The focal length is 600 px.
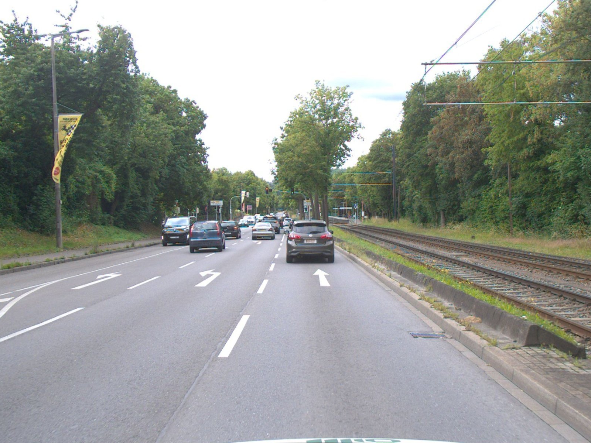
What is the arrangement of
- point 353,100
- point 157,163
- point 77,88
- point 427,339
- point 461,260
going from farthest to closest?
point 353,100, point 157,163, point 77,88, point 461,260, point 427,339

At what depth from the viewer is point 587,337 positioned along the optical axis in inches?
322

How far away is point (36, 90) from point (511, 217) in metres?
29.1

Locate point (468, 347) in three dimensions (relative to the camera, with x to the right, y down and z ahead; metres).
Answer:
(2.13, 1.48, 7.28)

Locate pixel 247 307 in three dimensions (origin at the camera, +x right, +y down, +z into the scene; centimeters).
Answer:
(-86, 146, 1066)

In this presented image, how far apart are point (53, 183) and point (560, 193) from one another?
93.7 feet

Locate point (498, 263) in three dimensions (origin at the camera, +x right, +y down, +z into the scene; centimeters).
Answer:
(736, 146, 2130)

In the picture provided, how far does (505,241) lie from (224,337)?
27236mm

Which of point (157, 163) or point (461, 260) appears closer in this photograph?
point (461, 260)

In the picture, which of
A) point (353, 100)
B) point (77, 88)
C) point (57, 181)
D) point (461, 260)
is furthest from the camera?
point (353, 100)

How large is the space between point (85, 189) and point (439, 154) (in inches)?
1100

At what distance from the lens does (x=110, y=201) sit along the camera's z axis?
4575cm

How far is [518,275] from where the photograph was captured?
15.7 metres

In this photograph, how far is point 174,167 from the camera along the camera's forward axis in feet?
185

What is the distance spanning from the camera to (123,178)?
49.1 meters

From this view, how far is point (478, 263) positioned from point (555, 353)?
1618cm

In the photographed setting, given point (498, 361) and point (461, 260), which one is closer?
point (498, 361)

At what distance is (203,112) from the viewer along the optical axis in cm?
6276

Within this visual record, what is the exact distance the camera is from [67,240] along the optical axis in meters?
36.3

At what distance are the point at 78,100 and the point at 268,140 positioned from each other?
106 ft

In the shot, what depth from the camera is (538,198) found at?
34.3 metres

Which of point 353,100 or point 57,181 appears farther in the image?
point 353,100

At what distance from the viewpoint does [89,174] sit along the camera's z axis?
44.0m
